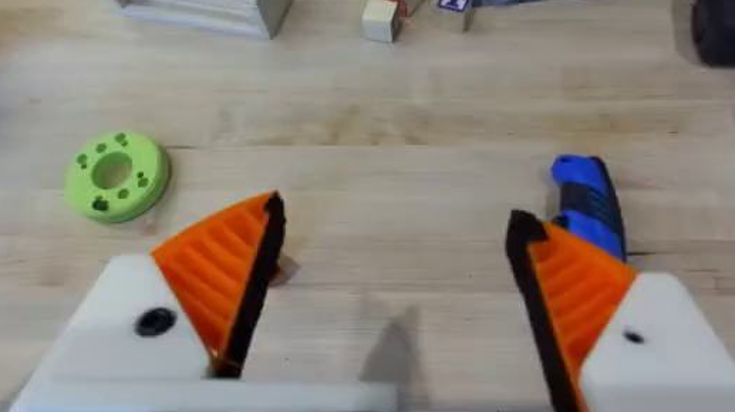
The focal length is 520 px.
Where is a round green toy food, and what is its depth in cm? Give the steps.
Location: (118, 174)
Opposite edges: (67, 176), (168, 176)
Size in the image = 168 − 67 = 101 px
Physical size ≈ 9.0 cm
Depth = focal length × physical size / size in the image = 520 × 9.0 / 101 = 46.3 cm
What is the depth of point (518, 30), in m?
0.528
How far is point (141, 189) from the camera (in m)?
0.457
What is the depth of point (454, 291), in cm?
41.9
